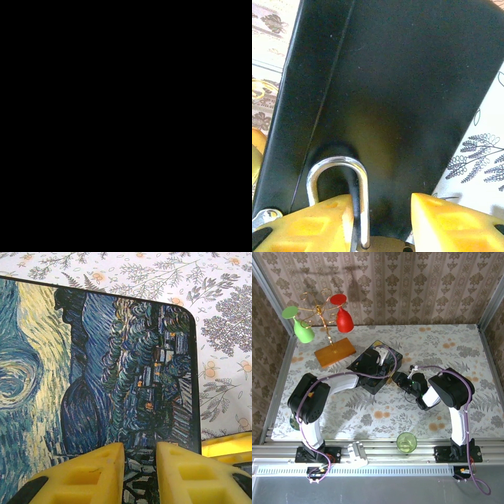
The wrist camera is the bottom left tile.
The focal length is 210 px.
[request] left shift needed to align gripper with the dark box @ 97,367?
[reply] Yes
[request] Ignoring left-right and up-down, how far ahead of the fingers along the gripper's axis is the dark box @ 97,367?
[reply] The dark box @ 97,367 is 3.4 cm ahead.
